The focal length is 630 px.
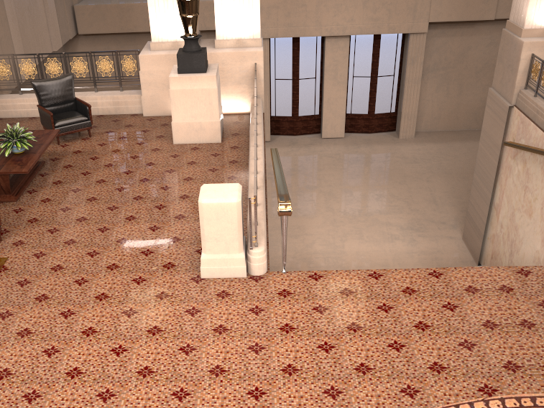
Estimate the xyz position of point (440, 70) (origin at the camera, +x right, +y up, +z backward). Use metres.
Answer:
(4.47, 3.50, -17.84)

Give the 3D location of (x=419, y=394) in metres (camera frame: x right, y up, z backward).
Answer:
(1.08, -1.40, -4.56)

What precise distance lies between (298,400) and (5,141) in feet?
17.3

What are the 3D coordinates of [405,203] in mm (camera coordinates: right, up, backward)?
(2954, -14, -14340)

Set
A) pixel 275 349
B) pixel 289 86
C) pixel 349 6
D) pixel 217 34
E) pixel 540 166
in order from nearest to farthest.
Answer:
pixel 275 349 < pixel 540 166 < pixel 217 34 < pixel 349 6 < pixel 289 86

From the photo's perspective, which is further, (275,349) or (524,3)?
(524,3)

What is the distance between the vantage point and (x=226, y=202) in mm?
5735

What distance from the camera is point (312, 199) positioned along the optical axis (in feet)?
48.0

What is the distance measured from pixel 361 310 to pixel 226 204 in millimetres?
1526

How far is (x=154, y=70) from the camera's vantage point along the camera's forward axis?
1027 centimetres

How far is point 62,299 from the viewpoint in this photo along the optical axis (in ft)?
18.8

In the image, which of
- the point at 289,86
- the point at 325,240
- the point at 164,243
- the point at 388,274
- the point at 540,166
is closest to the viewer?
the point at 388,274

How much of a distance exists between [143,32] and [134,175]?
32.4ft

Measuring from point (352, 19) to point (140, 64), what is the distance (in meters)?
7.89

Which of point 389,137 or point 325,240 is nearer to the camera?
point 325,240

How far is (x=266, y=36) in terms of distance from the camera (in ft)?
54.7

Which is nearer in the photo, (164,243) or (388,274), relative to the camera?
(388,274)

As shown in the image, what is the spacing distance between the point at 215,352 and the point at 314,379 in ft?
2.78

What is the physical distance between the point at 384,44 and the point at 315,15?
2.11 meters

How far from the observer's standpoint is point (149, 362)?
4912 millimetres

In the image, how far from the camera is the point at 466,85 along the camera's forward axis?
18.0m

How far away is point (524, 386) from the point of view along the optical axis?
464 centimetres

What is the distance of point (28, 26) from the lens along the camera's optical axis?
44.5 ft
